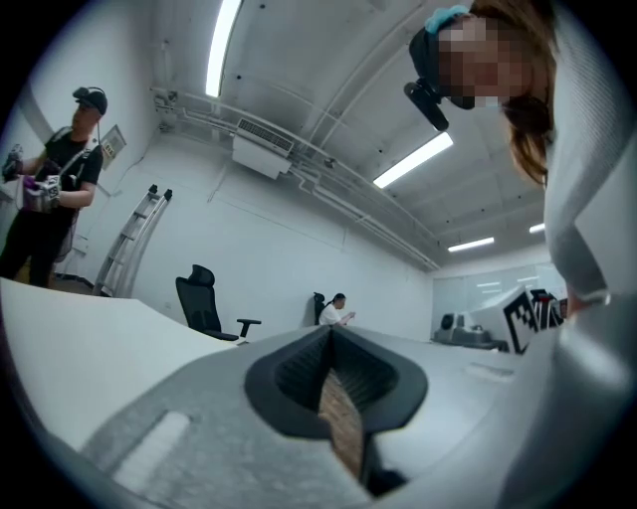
sensor-to-pixel x=316, y=124 distance: 5.8 ft
distance from camera to pixel x=220, y=181: 6.5 ft
3D dist pixel x=423, y=269 to pixel x=399, y=158: 12.1 ft
depth to pixel x=460, y=241: 12.0 ft
pixel x=423, y=269 distance from viewpoint: 14.4 ft
